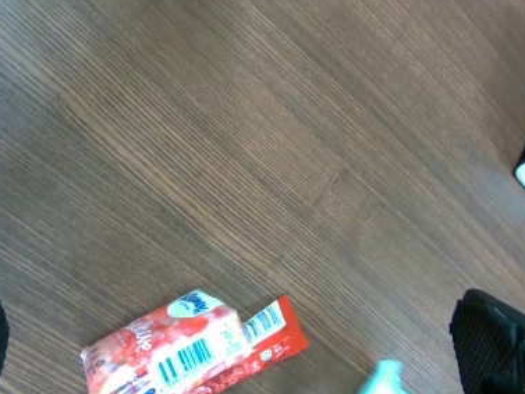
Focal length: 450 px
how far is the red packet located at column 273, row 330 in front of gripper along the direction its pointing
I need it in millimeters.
About 127 millimeters.
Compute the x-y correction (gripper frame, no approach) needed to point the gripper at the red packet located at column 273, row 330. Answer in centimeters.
2.5 centimeters to the right and 14.1 centimeters down.
